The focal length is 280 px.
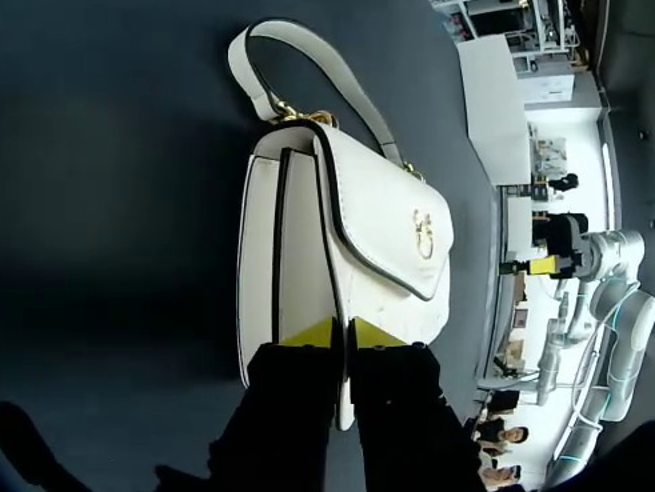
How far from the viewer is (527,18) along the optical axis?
1.885 metres

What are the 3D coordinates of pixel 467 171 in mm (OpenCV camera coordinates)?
(302, -157, 542)

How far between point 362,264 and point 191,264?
0.271ft

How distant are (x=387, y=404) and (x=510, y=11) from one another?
3.929 m

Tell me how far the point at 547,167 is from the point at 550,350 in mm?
4543

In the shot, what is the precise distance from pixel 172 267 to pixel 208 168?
0.053 meters

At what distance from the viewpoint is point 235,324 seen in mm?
149

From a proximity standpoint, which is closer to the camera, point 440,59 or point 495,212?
point 440,59

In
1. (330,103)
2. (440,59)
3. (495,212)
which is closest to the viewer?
(330,103)

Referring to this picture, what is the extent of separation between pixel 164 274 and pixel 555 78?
5041 millimetres

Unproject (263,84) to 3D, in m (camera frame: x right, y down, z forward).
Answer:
(-0.037, -0.088, 0.135)

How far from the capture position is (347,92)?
20.7 centimetres

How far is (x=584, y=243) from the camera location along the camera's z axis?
35.2 cm

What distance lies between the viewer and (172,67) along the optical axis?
0.350ft

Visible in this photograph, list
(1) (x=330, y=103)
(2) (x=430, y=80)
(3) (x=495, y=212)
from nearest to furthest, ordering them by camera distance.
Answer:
(1) (x=330, y=103)
(2) (x=430, y=80)
(3) (x=495, y=212)

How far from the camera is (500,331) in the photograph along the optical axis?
1374 mm

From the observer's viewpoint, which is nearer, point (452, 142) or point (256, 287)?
point (256, 287)

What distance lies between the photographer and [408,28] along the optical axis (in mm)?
325

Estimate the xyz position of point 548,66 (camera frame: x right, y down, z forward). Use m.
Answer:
(3.349, -2.650, 2.606)

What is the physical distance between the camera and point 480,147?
56.9cm

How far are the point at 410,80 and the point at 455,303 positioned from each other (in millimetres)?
389

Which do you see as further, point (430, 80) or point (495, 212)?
point (495, 212)

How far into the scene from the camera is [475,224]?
0.602m
